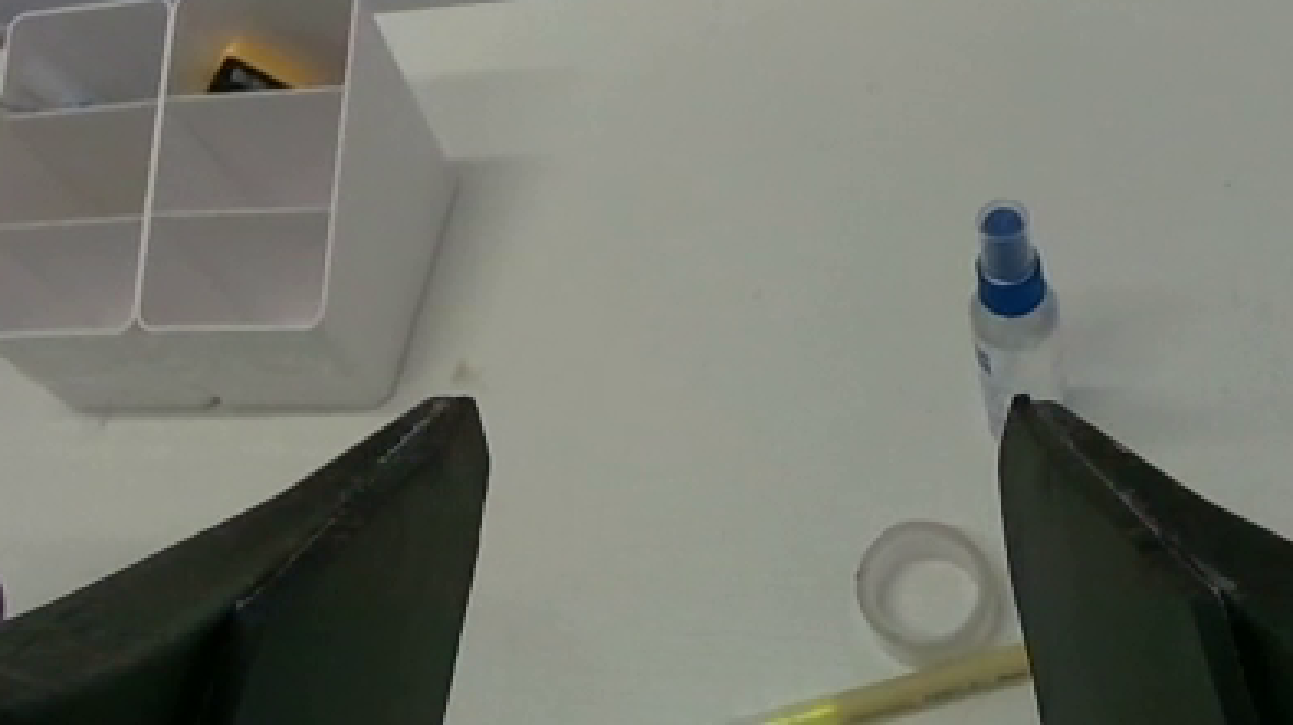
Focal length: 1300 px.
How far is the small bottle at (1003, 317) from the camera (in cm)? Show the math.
True span: about 2.9 cm
Edges: (972, 319), (1057, 315)
Apparent span = sqrt((1057 - 972)^2 + (319 - 315)^2) = 85 px
Distance from the camera = focal length * true span / apparent span = 1300 * 2.9 / 85 = 44.4 cm
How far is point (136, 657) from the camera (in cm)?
7.3
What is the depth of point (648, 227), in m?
0.630
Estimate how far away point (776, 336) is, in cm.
57.3
